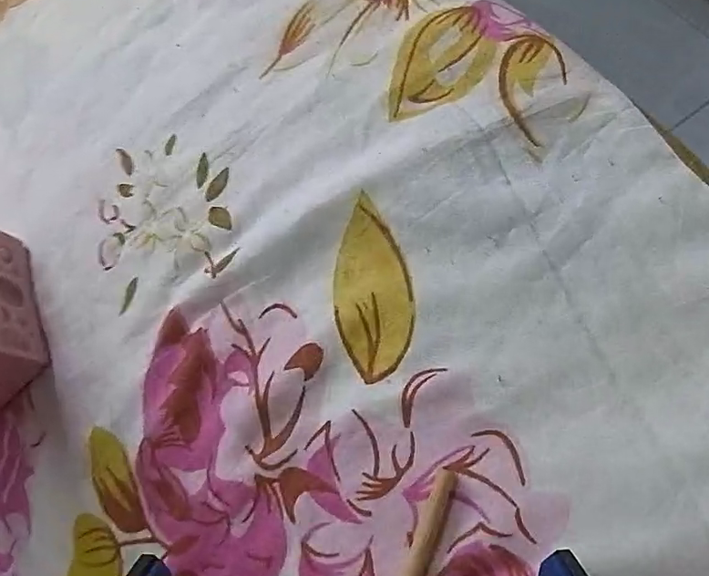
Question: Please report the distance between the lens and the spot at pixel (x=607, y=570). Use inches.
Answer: 4.3

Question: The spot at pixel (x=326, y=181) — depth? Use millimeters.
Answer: 169

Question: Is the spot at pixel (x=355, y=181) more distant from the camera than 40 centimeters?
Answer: nope

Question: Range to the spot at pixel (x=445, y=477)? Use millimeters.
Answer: 130

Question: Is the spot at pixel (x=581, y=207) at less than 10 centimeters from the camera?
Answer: nope

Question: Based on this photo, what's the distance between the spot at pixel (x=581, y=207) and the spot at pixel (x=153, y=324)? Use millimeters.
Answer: 134

